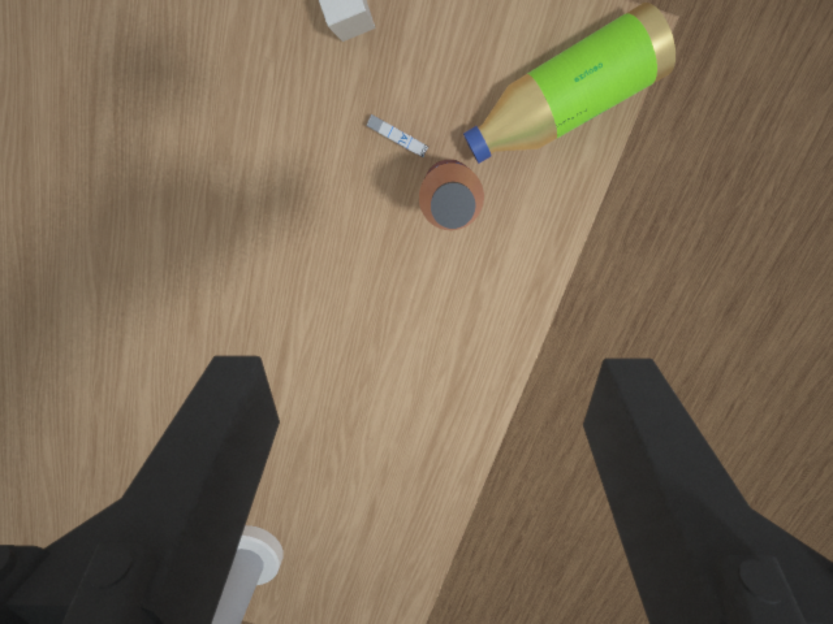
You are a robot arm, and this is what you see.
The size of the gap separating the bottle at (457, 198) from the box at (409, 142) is 1 cm.
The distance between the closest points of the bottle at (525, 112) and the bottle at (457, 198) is 1 cm.
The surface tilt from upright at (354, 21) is 1 degree.
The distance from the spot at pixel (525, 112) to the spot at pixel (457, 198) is 13 cm.
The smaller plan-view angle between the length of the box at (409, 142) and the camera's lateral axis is 28 degrees.
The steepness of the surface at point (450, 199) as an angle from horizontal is 0 degrees.
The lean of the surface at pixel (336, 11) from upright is 90 degrees.
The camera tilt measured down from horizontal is 70 degrees.
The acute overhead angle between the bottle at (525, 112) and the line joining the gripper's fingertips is 29 degrees.
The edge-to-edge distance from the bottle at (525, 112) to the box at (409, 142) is 3 cm.
